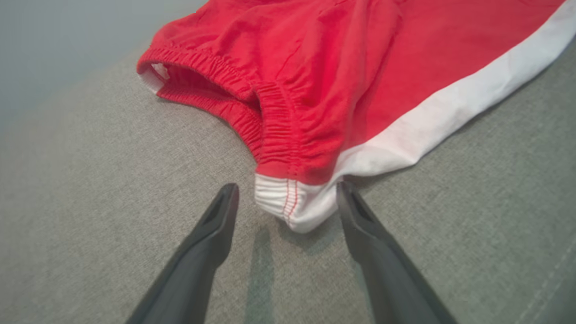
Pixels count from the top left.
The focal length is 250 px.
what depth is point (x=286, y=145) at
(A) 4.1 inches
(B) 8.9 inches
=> A
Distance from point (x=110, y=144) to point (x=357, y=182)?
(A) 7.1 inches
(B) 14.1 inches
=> A
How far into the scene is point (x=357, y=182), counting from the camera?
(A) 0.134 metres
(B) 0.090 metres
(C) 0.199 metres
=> A
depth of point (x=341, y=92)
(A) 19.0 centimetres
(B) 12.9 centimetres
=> B
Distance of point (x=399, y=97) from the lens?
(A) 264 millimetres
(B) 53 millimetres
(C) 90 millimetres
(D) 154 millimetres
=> D
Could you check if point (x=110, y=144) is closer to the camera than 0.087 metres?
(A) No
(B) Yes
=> A
